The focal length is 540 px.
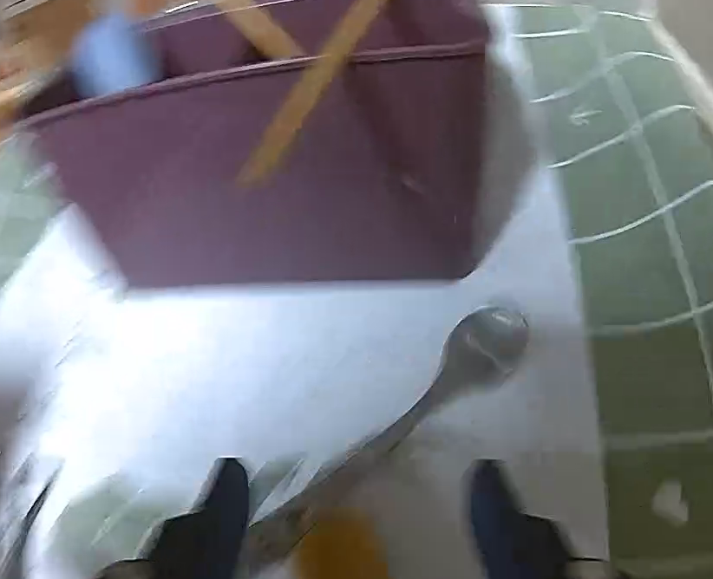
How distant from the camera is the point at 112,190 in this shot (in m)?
0.195

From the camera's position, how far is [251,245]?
8.41 inches

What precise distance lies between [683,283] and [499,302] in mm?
77

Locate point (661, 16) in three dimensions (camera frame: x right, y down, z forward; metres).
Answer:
(0.188, -0.175, 0.262)

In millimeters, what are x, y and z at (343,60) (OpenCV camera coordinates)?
(-4, -68, 148)

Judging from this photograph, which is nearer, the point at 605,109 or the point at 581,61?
the point at 605,109

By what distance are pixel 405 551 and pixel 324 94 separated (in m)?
0.146

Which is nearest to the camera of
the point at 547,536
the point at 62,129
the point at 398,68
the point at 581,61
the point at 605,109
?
the point at 547,536

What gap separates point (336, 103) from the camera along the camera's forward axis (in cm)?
16.1

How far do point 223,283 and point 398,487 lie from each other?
0.392ft

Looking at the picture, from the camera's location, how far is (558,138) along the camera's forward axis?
256 millimetres

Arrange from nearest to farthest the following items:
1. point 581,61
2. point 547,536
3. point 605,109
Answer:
point 547,536, point 605,109, point 581,61

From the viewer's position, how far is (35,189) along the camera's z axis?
30.5 cm

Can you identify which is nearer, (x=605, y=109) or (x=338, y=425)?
(x=338, y=425)

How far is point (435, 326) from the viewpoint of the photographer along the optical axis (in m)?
0.210

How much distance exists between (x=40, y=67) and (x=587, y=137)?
0.391 m

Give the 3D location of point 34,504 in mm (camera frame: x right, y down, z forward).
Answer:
(-135, 86, 180)

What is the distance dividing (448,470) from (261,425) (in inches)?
2.78

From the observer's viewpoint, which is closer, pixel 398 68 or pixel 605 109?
pixel 398 68

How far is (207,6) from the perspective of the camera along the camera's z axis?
0.220 m

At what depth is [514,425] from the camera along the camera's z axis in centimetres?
17.8

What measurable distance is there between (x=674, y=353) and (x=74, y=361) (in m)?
0.259

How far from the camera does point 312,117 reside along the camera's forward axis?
166 mm
